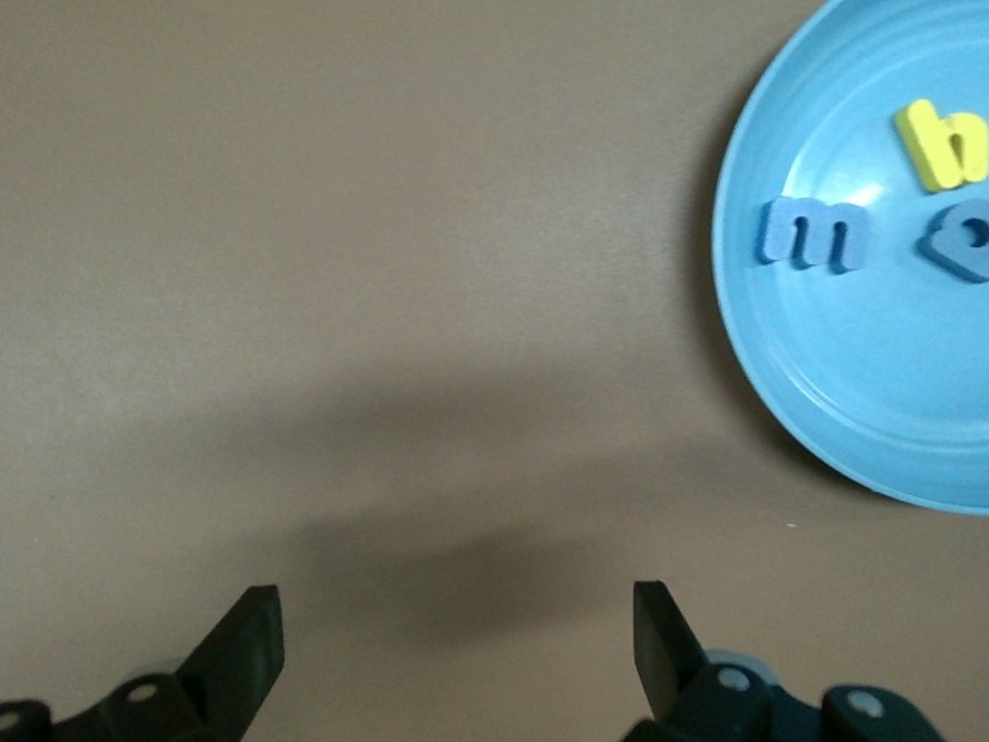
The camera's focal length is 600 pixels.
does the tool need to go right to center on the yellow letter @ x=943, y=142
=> Yes
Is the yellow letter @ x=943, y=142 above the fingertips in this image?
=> Yes
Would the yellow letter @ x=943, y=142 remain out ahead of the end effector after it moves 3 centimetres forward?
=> Yes
